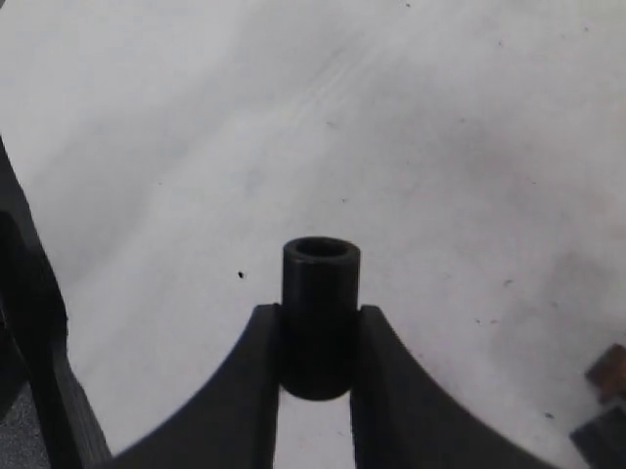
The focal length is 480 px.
(1) Tell me the distance from the viewpoint to point [101, 234]. Give it in centimetres. No need to be exact. Say it as you would aloud.
Solution: thirty-one centimetres
(2) Range to the black sleeve at [321, 294] (centimetres)? No need to be exact. Say it as you would aloud.
Solution: eleven centimetres
(3) Depth check: which is nearer the camera, point [337, 166] or point [542, 188]?
Solution: point [542, 188]
(4) So how far away from us is point [303, 350] in this picture (centimetres)? No need to be exact. Say it as you would aloud.
Solution: eleven centimetres
